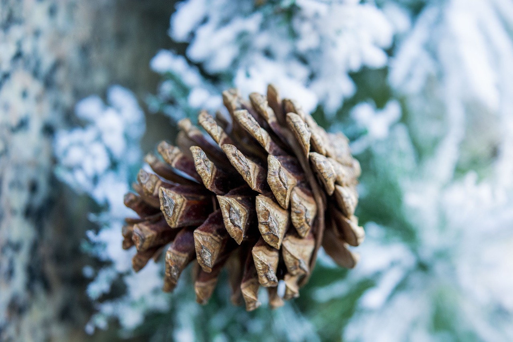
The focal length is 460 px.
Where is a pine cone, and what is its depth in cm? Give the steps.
Pixel: (247, 200)
Endpoints: (122, 233), (358, 171)
Size in pixels = √((358 − 122)² + (233 − 171)²) = 244 px
Actual size ≈ 7.0 cm
Distance from the camera = focal length × actual size ÷ size in pixels = 460 × 7.0 ÷ 244 = 13.2 cm
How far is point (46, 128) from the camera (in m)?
0.174
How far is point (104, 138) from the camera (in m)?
0.176
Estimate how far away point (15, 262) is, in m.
0.162
